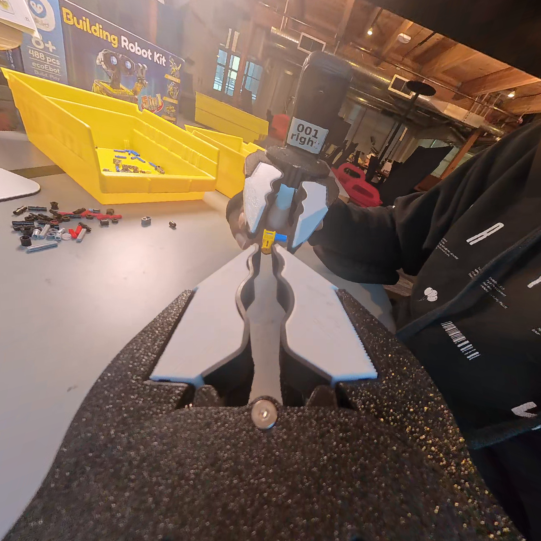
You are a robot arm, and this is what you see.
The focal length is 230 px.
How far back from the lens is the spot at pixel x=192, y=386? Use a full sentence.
The spot at pixel x=192, y=386 lies at roughly 2.5 in from the camera.

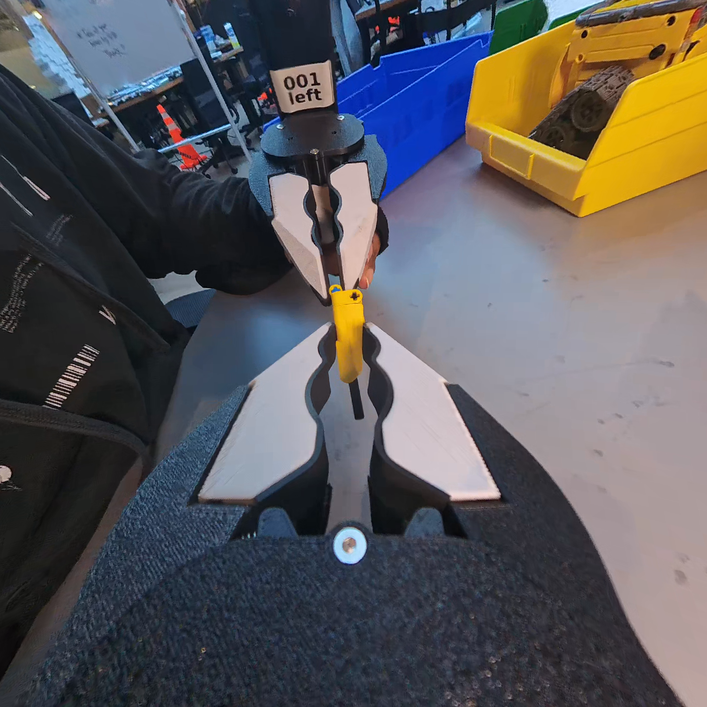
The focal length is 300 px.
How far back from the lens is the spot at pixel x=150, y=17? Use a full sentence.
The spot at pixel x=150, y=17 lies at roughly 74.7 in from the camera.

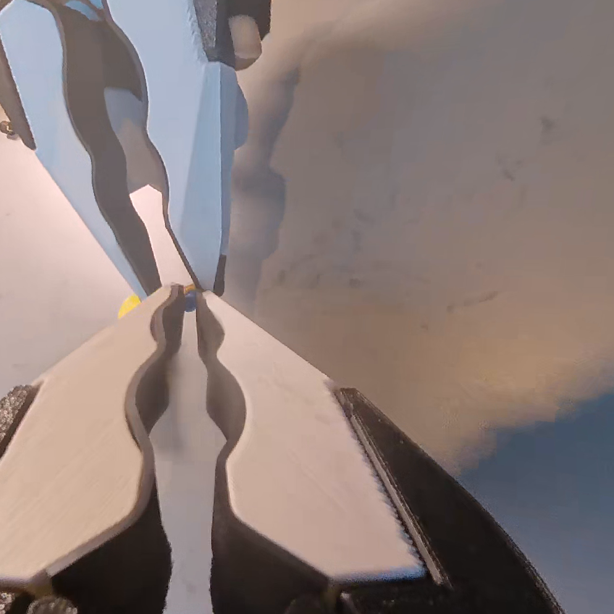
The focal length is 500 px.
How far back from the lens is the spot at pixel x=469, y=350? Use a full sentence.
The spot at pixel x=469, y=350 lies at roughly 6.9 in from the camera.

